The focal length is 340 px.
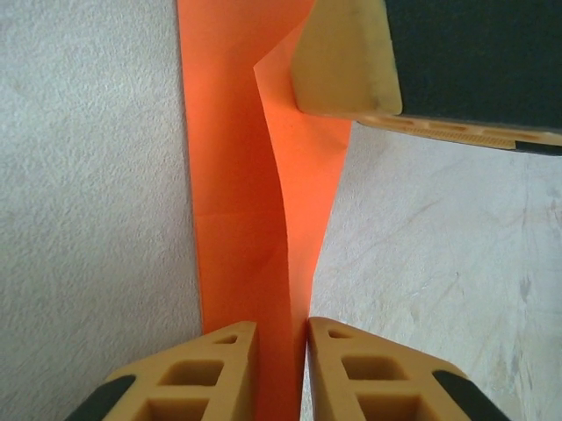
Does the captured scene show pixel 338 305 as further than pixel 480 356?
No

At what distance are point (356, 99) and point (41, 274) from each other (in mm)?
74

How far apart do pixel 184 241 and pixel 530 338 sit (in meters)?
0.263

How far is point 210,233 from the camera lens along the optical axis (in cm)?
9.6

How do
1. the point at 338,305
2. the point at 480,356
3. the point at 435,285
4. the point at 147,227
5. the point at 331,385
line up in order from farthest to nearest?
the point at 480,356, the point at 435,285, the point at 338,305, the point at 147,227, the point at 331,385

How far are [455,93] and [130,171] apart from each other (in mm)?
73

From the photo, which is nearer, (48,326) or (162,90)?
(48,326)

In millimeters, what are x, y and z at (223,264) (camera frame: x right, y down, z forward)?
(-15, 16, 97)

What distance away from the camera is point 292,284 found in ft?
0.342

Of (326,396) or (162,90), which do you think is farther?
(162,90)

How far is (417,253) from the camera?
16.1 centimetres

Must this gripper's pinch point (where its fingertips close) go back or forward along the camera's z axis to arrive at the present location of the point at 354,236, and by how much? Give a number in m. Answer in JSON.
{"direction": "forward", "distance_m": 0.041}

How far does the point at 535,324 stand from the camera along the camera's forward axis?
0.246 m

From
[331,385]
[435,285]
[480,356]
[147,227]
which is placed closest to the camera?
[331,385]

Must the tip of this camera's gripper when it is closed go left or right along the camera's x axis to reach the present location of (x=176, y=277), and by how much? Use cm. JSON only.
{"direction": "left", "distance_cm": 2.7}

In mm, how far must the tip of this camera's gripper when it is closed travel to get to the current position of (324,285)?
32

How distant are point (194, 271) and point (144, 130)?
0.039 meters

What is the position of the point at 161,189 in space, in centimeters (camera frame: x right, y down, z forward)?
(-3.0, -0.5, 8.9)

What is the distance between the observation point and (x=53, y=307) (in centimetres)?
7.2

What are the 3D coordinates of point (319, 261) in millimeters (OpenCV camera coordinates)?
(15, 19, 121)

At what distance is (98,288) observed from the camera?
78 millimetres

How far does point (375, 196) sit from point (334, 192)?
0.028 m

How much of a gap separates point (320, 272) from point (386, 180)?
0.058 metres

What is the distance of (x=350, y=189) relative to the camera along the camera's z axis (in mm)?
137

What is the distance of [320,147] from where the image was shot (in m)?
0.120

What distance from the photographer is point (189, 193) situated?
0.094 m

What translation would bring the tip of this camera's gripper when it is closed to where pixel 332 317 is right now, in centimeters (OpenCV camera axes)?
(1.9, 0.4, 2.8)
